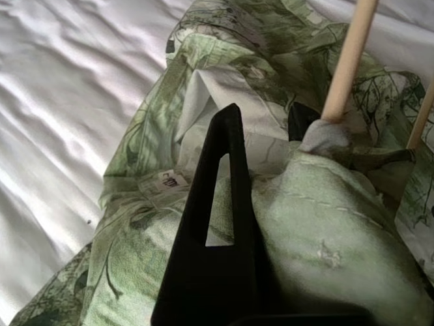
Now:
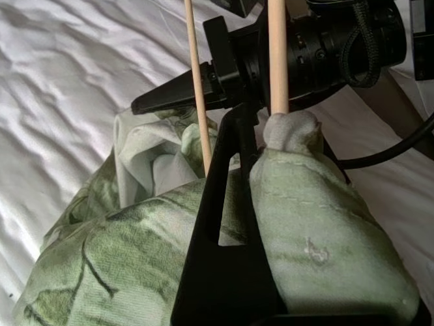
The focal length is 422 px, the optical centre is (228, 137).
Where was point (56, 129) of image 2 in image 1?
[103, 39]
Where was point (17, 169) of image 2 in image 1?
[69, 87]
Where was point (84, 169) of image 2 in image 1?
[143, 79]
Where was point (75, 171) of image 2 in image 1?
[134, 81]
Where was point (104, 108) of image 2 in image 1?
[153, 8]
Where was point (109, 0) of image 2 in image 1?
out of view
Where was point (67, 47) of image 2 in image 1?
out of view
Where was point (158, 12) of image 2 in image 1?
out of view
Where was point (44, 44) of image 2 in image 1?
out of view
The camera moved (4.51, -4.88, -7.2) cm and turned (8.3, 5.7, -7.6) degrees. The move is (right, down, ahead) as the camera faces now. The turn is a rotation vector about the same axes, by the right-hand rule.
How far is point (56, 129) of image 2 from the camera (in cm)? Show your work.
In image 1: (103, 39)
Lens distortion: small
With the camera's turn undone = (103, 39) rotated by (-8.3, -5.7, 7.6) degrees = (70, 81)
Shift in y = 81 − 129 = -48 px
Pixels from centre = 81 − 137 = -56 px
Depth = (focal length × move down − pixels from centre × move ahead) ÷ shift = (422 × (-4.88) − (-56) × (-7.2)) ÷ (-48) = (-2059.36 − 403.2) ÷ (-48) = -2462.56 ÷ (-48) = 51.3 cm
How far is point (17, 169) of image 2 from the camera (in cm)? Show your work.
In image 1: (69, 87)
Lens distortion: small
With the camera's turn undone = (69, 87) rotated by (-8.3, -5.7, 7.6) degrees = (25, 123)
Shift in y = 123 − 169 = -46 px
Pixels from centre = 123 − 137 = -14 px
Depth = (focal length × move down − pixels from centre × move ahead) ÷ shift = (422 × (-4.88) − (-14) × (-7.2)) ÷ (-46) = (-2059.36 − 100.8) ÷ (-46) = -2160.16 ÷ (-46) = 47.0 cm
